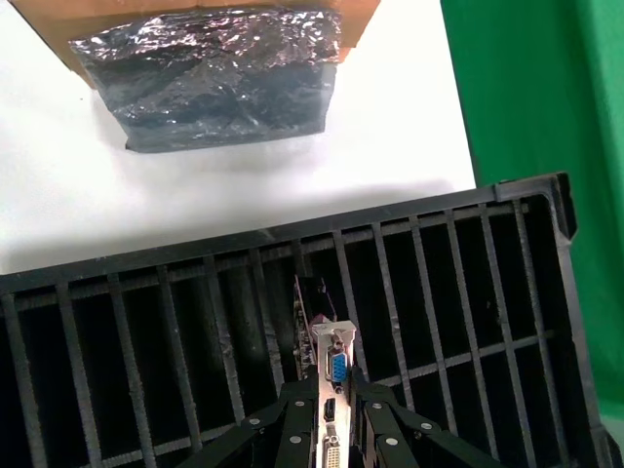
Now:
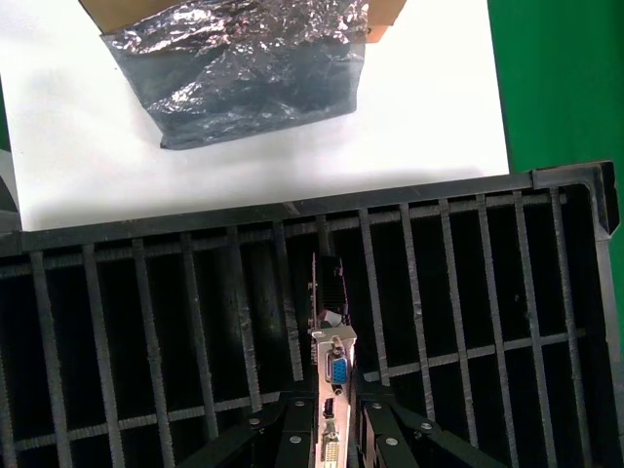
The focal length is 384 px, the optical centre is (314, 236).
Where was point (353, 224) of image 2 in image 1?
[328, 245]
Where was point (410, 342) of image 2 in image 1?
[390, 356]
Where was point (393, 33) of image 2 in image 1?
[356, 53]
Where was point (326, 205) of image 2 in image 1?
[300, 229]
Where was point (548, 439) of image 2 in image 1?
[526, 438]
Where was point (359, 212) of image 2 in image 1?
[333, 233]
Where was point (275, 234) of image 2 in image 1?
[252, 260]
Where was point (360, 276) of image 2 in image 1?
[337, 295]
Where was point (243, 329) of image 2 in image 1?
[225, 356]
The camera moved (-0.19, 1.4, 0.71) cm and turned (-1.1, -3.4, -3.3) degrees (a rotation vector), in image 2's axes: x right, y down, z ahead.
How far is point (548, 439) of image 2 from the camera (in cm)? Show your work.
Match in image 1: (526, 438)
Lens distortion: small
With the camera's turn undone = (526, 438) rotated by (1.1, 3.4, 3.3) degrees = (542, 448)
Parallax in y = 448 - 439 = 9 px, too small to triangulate
Depth by eye ≈ 36.5 cm
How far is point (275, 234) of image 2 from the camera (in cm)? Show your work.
Match in image 1: (252, 260)
Lens distortion: small
With the camera's turn undone = (252, 260) rotated by (1.1, 3.4, 3.3) degrees = (274, 250)
Parallax in y = 250 - 234 = 16 px
Pixels from centre = 250 - 236 = 14 px
Depth = (focal length × move down - pixels from centre × move ahead) / parallax = (384 × 1.4 - 14 × 0.71) / 16 = (537.6 - 9.94) / 16 = 527.66 / 16 = 33.0 cm
